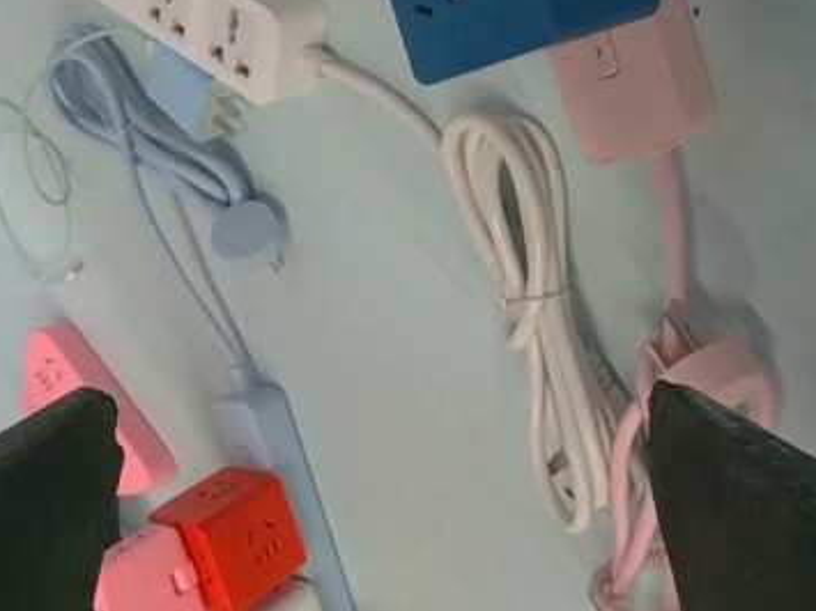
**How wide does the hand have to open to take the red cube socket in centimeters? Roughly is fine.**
6 centimeters

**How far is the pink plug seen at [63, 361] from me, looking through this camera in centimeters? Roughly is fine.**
74 centimeters

